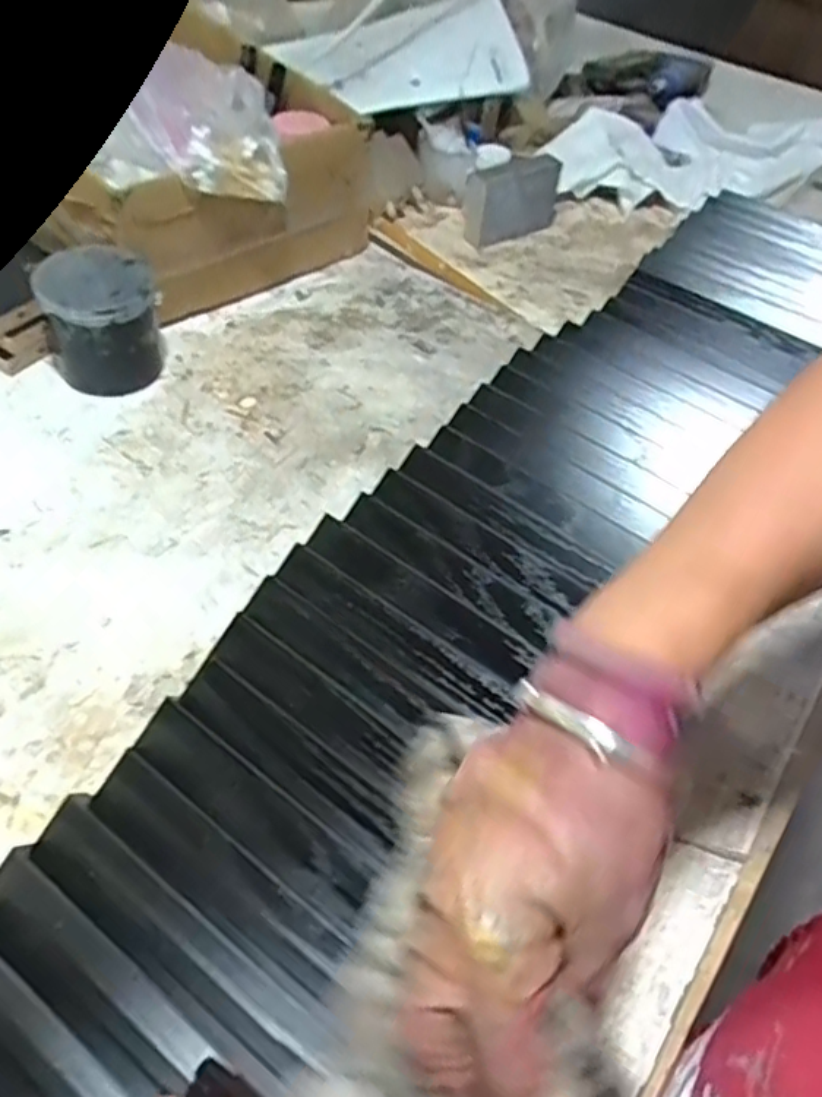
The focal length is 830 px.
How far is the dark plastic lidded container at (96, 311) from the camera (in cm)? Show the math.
Opposite edges: (96, 244), (96, 396)
Actual size ~ 11.3 cm
Size in the image = 396 - 244 = 152 px
Depth = focal length * actual size / size in the image = 830 * 11.3 / 152 = 61.7 cm
